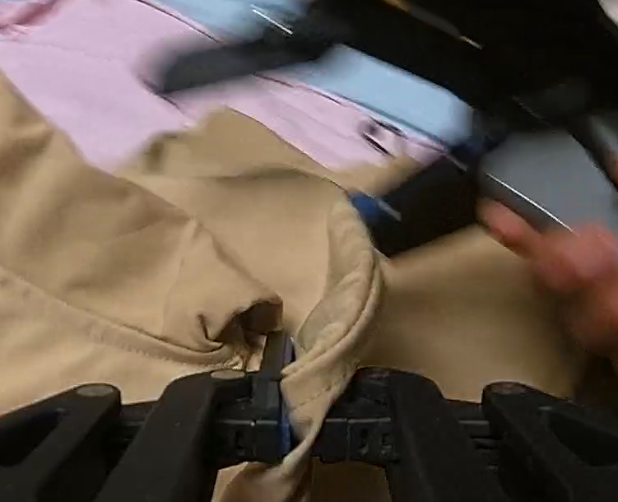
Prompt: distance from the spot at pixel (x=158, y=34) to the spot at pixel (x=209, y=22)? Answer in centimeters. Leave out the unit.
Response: 5.6

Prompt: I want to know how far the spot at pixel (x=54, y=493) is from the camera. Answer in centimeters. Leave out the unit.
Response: 6.9

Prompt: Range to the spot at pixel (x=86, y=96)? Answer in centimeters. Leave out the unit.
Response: 48.9

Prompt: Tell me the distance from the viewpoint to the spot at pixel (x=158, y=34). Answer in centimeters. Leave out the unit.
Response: 51.8

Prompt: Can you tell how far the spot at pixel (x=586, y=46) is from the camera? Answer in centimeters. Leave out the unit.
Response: 15.5

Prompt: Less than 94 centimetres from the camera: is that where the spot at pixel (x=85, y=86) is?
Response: Yes

